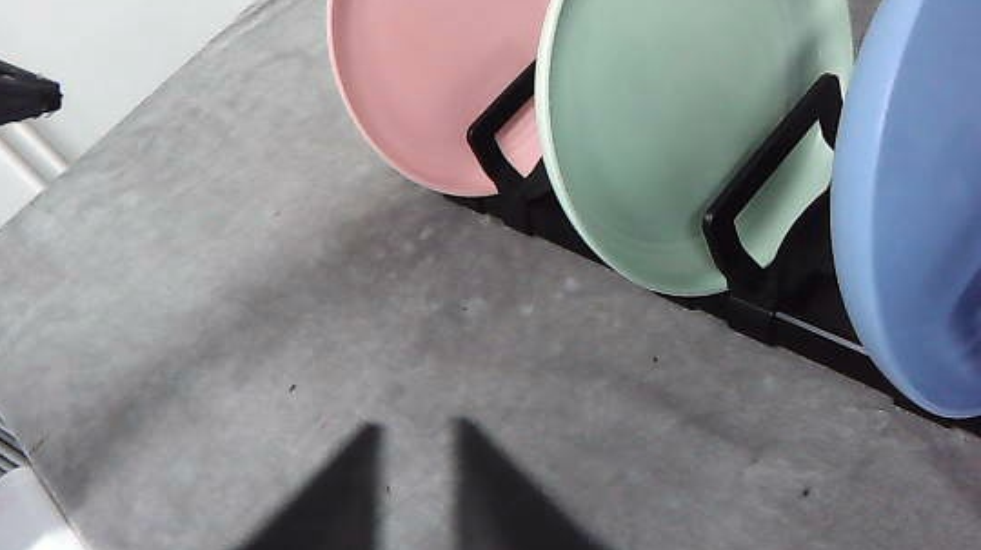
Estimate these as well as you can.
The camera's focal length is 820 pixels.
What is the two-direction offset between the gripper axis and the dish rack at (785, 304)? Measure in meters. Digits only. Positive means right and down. (+0.177, +0.094)
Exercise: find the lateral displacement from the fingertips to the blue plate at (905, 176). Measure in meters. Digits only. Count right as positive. +0.163
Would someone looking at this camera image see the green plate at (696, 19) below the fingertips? no
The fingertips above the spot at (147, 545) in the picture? yes
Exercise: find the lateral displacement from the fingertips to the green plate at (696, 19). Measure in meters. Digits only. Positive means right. +0.136
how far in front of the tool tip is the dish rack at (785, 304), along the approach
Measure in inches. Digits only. 10.0
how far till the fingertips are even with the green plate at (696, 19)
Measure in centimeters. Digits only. 30.7
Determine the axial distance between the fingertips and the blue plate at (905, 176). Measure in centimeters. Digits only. 16.1
